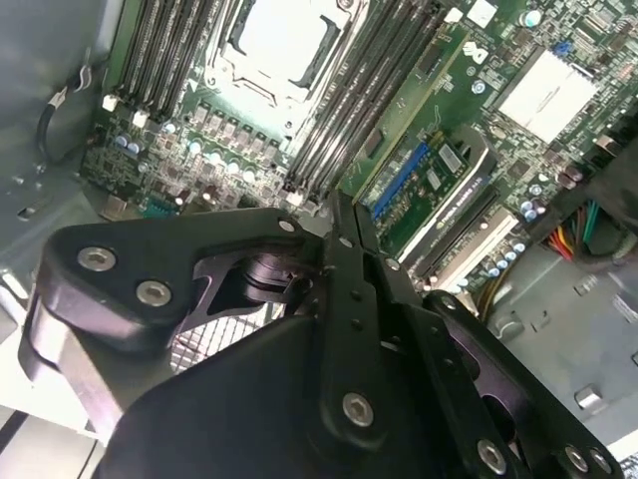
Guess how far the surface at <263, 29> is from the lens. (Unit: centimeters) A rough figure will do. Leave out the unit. 23
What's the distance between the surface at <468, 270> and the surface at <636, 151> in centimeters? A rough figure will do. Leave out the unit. 13
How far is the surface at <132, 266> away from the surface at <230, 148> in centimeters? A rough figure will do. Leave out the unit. 21
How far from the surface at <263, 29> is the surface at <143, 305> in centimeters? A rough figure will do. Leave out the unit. 21
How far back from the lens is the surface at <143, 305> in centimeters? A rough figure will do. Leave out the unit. 7
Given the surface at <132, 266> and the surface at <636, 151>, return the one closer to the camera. surface at <132, 266>
